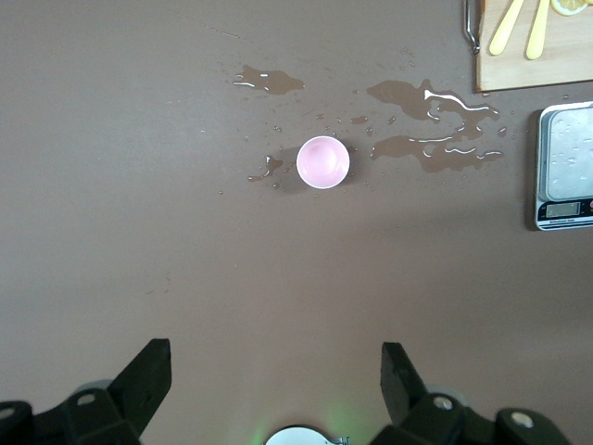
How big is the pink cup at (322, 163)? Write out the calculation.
Real size ≈ 8.4 cm
Edge pixels: (322, 135), (322, 188)
Apparent size = 188 - 135 = 53 px
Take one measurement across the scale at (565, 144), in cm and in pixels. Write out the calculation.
Real size ≈ 20.1 cm
Edge pixels: (563, 105), (563, 228)
Apparent size = 228 - 105 = 123 px
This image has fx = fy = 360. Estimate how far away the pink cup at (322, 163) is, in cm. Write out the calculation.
Distance from the camera = focal length × real size / apparent size = 360 × 8.4 / 53 = 57.1 cm
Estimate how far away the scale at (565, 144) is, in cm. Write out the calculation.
Distance from the camera = focal length × real size / apparent size = 360 × 20.1 / 123 = 58.8 cm
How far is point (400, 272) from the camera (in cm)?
65.0
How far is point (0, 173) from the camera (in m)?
0.62
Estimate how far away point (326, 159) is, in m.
0.59
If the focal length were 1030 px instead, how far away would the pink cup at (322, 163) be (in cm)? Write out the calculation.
Distance from the camera = focal length × real size / apparent size = 1030 × 8.4 / 53 = 163.2 cm
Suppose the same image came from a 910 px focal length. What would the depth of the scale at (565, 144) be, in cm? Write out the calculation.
Distance from the camera = focal length × real size / apparent size = 910 × 20.1 / 123 = 148.7 cm
